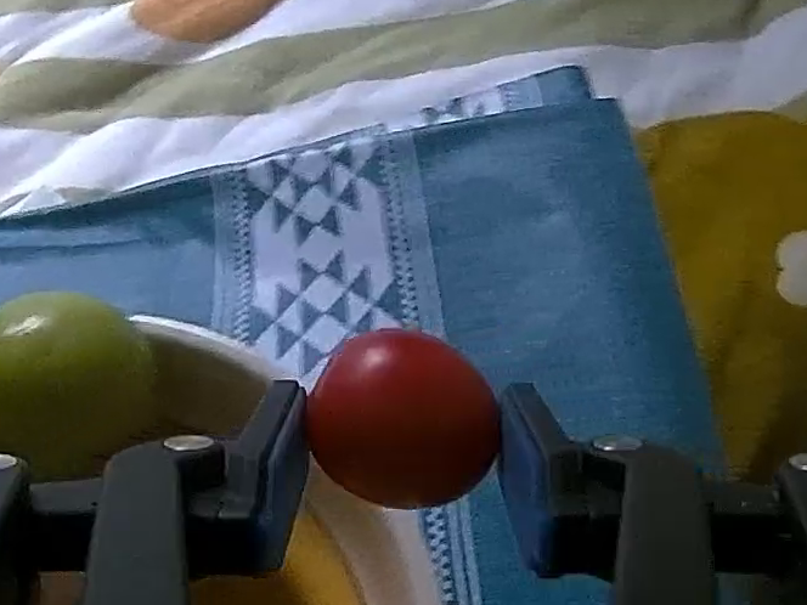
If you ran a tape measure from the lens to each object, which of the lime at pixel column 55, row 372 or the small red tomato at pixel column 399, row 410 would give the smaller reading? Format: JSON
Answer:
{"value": "the small red tomato"}
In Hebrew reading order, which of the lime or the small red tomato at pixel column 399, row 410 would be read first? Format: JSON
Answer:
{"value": "the small red tomato"}
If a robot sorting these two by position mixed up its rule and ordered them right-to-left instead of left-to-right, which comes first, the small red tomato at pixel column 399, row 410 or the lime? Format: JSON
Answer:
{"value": "the small red tomato"}
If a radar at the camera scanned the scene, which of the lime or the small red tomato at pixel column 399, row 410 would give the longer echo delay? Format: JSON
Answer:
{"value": "the lime"}
